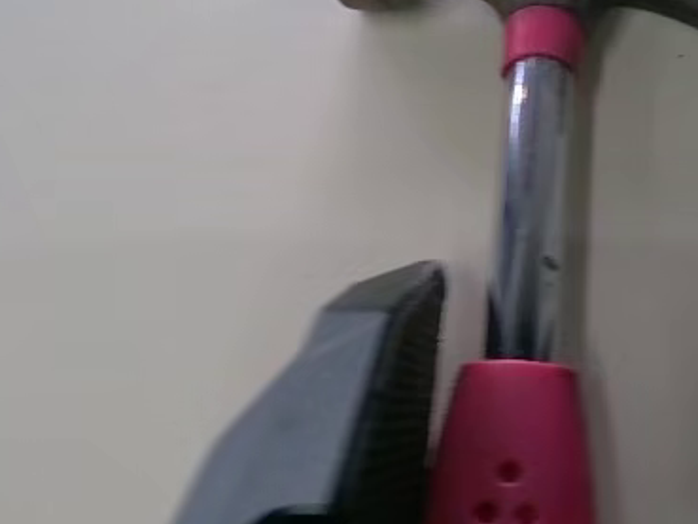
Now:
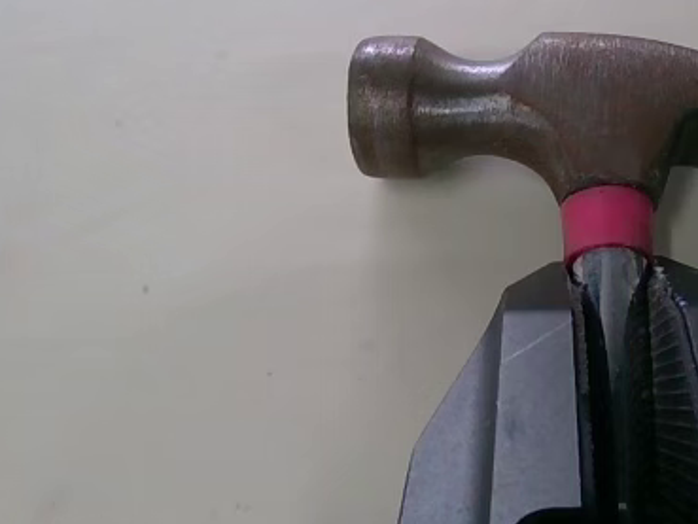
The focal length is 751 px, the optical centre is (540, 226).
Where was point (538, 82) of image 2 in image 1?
moved
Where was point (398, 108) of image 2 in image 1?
moved
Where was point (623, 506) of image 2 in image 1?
moved
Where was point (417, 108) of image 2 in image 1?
moved
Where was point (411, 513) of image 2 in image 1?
on the gripper
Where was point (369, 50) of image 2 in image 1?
moved
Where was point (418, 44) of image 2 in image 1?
moved
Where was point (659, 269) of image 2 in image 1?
on the gripper
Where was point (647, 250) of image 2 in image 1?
on the gripper
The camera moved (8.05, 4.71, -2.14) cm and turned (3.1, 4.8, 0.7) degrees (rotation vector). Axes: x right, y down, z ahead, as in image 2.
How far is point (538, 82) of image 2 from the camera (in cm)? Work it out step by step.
Match in image 1: it moved, so can't triangulate
Depth by eye ≈ 10.2 cm
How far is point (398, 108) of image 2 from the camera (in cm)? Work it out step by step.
Match in image 1: it moved, so can't triangulate
Depth by eye ≈ 10.1 cm
